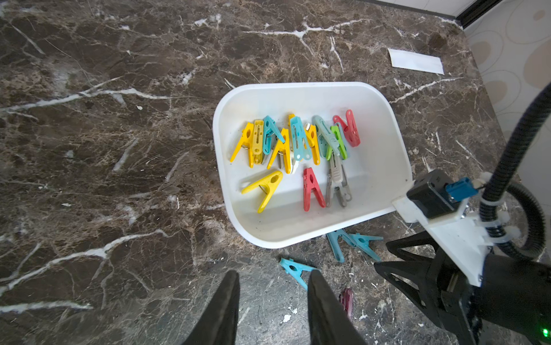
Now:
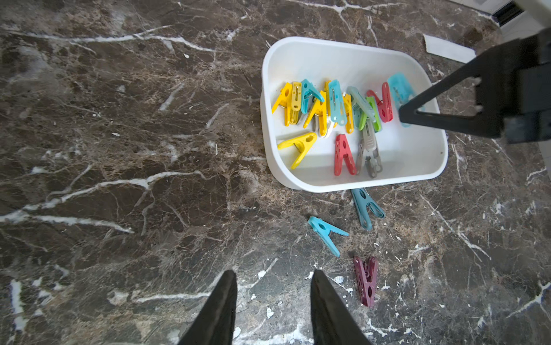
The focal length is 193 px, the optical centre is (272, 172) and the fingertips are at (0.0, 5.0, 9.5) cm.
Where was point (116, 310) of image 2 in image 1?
out of view
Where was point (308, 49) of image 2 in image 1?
[263, 92]
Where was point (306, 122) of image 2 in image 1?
[269, 162]
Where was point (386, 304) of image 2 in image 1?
[365, 334]
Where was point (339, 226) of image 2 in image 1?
[312, 263]
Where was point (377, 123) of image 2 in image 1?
[344, 151]
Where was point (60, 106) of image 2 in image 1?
[1, 184]
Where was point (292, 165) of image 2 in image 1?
[258, 208]
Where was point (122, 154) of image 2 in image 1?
[74, 225]
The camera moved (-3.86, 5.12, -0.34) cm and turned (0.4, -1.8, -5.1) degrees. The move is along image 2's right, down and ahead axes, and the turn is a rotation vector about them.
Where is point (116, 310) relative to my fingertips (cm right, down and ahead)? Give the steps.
In image 1: out of view, so can't triangulate
Estimated depth ≈ 17.8 cm
Right of the camera ≈ -14.5 cm
Down from the camera ≈ 11.9 cm
From the fingertips = (right, down, depth) - fingertips = (-14.5, 11.9, 17.8) - (0.0, 5.0, 9.5) = (-14.5, 6.9, 8.3) cm
Between the fingers? no
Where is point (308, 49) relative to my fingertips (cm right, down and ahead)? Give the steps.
In image 1: (263, 92)
Lens distortion: small
With the camera's turn undone = (263, 92) rotated by (-0.4, 1.8, 5.1) degrees = (276, 93)
Parallax in y = 93 - 49 = 44 px
Pixels from centre = 93 - 172 = -79 px
Depth = (focal length · move down - pixels from centre · move ahead) / parallax = (193 · 5.12 - (-79) · (-0.34)) / 44 = (988.16 - 26.86) / 44 = 961.3 / 44 = 21.8 cm
Right of the camera ≈ 4.1 cm
Down from the camera ≈ -13.1 cm
From the fingertips = (right, down, depth) - fingertips = (4.1, -13.1, 21.8) - (0.0, 5.0, 9.5) = (4.1, -18.1, 12.3) cm
Between the fingers? no
